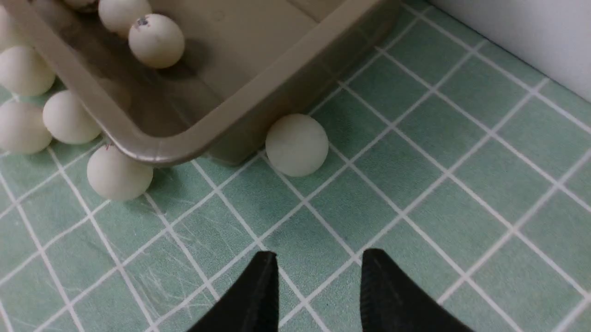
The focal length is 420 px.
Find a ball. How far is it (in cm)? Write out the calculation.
Location: (296, 143)
Endpoints: (265, 145), (328, 145)
Apparent size = 328 - 265 = 63 px
Real size ≈ 4.0 cm
Depth = focal length · real size / apparent size = 420 · 4.0 / 63 = 26.7 cm
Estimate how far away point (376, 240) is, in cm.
25.0
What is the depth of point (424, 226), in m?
0.250
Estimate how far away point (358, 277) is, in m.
0.242
